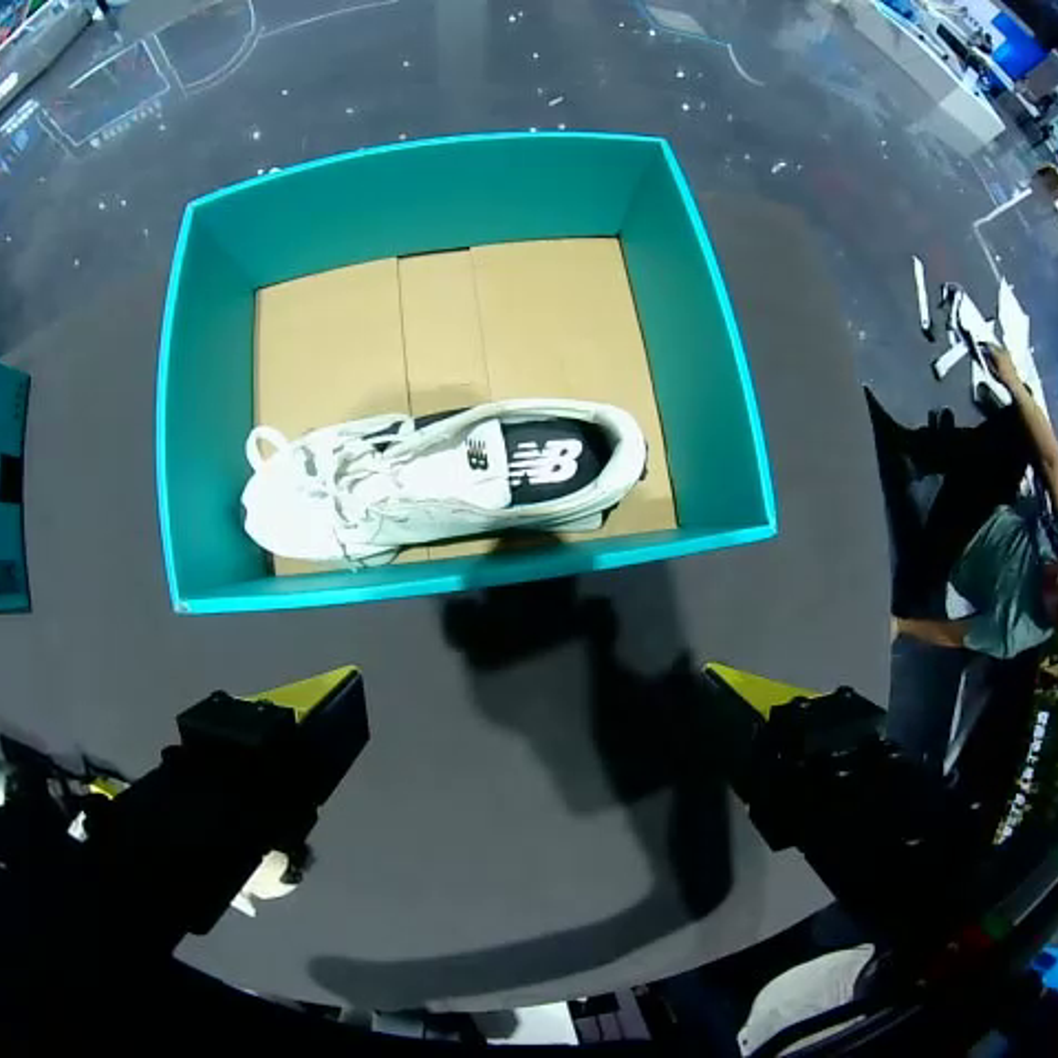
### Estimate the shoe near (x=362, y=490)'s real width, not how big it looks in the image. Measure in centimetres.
Around 7 cm.

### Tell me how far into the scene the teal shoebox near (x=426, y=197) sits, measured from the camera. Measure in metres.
Around 0.30 m.

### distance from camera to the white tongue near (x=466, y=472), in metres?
Around 0.27 m.

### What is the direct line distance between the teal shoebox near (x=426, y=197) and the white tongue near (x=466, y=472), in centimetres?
Around 23 cm.

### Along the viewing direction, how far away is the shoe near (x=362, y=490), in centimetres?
Around 28 cm.

